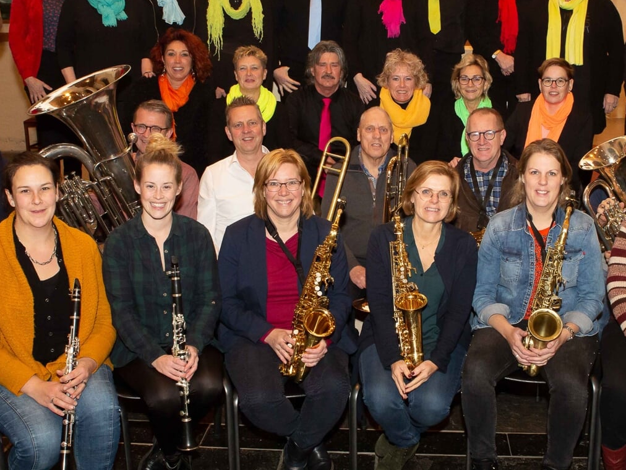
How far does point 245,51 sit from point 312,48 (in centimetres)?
56

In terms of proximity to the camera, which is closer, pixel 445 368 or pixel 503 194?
pixel 445 368

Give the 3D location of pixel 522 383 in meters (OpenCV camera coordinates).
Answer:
(0.82, 0.58, 3.05)

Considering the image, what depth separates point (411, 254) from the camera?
3116 millimetres

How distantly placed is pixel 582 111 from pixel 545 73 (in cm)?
35

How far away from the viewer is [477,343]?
120 inches

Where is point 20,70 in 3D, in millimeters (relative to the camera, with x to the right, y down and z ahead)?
(-1858, -1051, 4961)

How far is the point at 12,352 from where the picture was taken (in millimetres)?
2859

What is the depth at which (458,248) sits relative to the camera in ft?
10.1

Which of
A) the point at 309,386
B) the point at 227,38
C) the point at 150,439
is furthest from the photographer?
the point at 227,38

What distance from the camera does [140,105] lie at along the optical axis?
4.16m

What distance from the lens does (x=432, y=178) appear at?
3.03 m

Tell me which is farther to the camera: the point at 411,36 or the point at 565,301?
the point at 411,36

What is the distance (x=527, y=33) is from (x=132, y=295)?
2.99 metres

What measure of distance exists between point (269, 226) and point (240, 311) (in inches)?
14.2

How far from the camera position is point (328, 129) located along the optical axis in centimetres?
441

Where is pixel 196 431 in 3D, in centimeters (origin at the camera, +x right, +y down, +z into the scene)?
(-53, 89, 360)

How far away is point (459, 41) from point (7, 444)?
3.42 metres

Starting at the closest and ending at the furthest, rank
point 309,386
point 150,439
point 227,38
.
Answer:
point 309,386, point 150,439, point 227,38

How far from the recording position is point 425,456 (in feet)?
11.1

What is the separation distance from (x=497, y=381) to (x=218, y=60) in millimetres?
2778

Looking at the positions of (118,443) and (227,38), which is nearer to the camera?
(118,443)

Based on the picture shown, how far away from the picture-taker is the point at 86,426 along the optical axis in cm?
281
